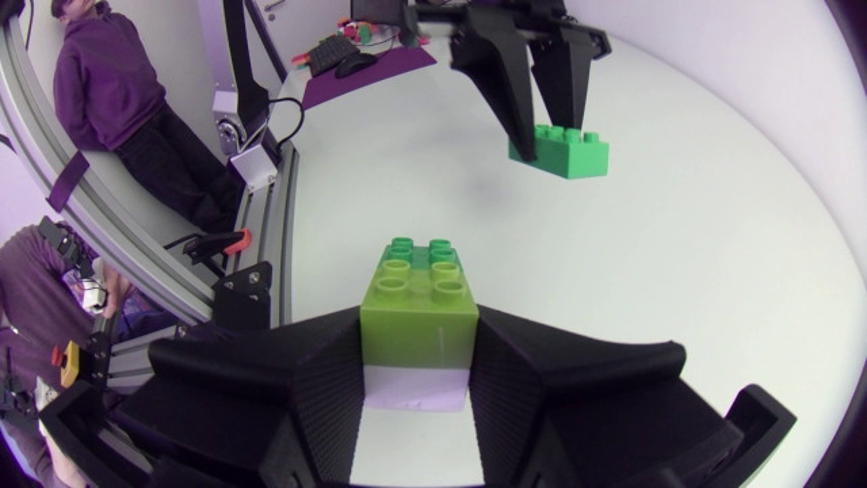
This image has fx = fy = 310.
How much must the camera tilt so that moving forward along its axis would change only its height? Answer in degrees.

38

